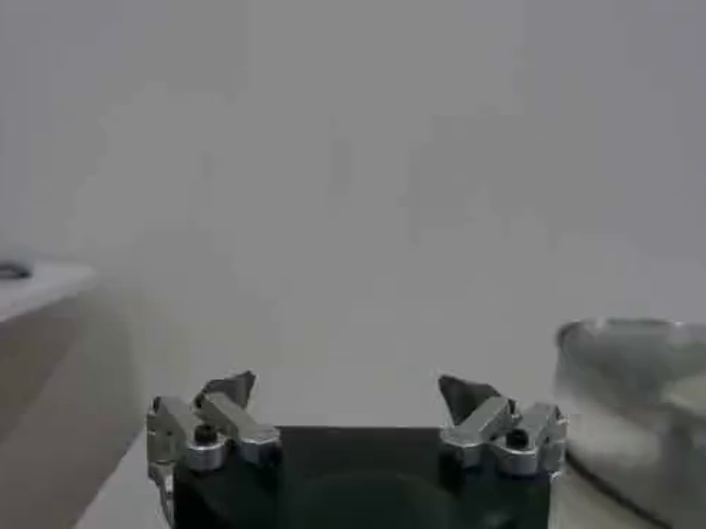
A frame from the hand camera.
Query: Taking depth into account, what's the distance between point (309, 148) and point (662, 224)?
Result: 46.9 cm
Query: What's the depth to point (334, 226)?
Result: 62.3 cm
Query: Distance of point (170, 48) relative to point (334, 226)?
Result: 30.1 cm
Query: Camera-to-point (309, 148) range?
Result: 60.2 cm
